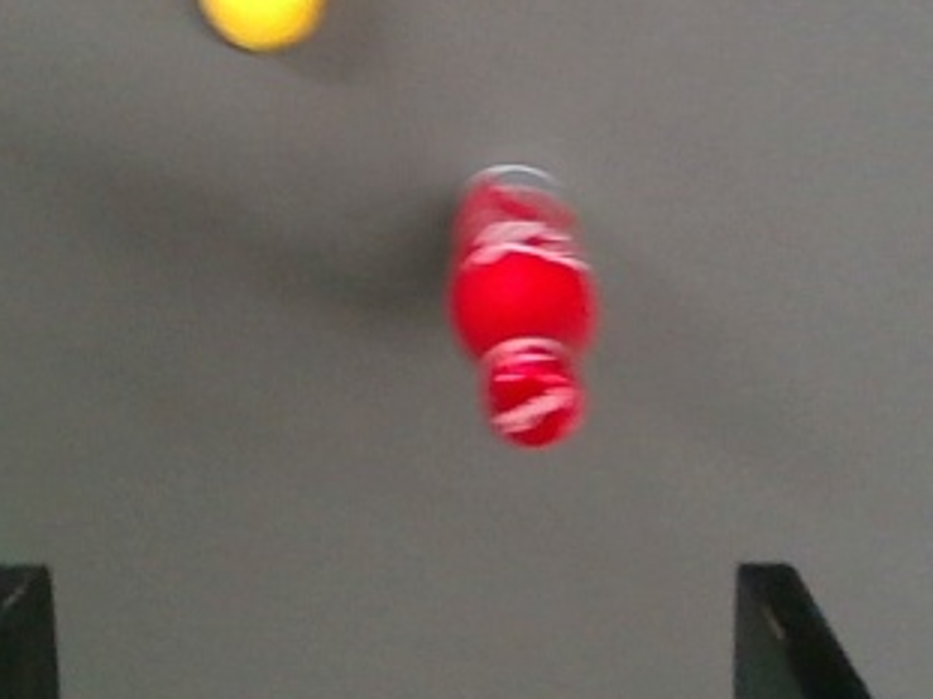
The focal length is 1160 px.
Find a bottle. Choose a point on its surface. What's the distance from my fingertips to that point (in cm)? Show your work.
Where the fingertips would meet: at (382, 585), depth ≈ 15.5 cm
Bottle: at (523, 283), depth ≈ 37.3 cm
Forward = object depth - fingertip depth = 37.3 - 15.5 = 21.8 cm
Right of the fingertips ≈ 3.2 cm
Down from the fingertips ≈ -2.3 cm
Total distance = sqrt(forward^2 + right^2 + down^2) = sqrt(21.8^2 + 3.2^2 + (-2.3)^2) = 22.2 cm
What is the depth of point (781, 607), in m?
0.122
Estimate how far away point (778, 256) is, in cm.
51.0
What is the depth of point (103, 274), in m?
0.511
